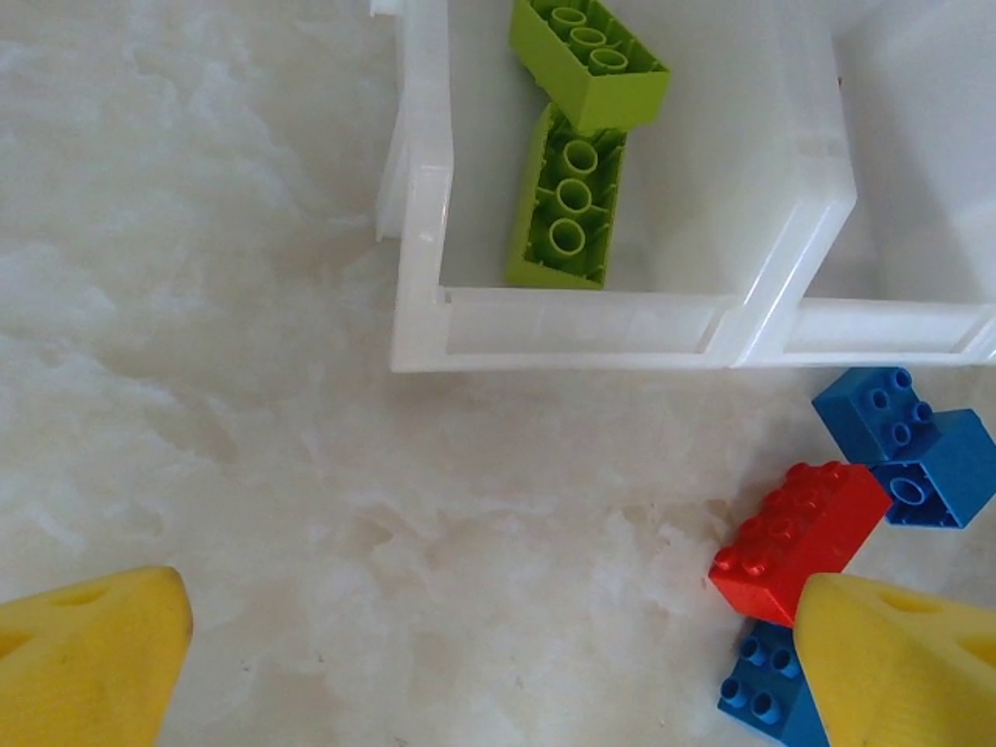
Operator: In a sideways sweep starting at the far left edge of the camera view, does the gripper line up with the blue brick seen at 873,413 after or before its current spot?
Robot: after
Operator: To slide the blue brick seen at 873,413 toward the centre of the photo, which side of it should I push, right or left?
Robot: right
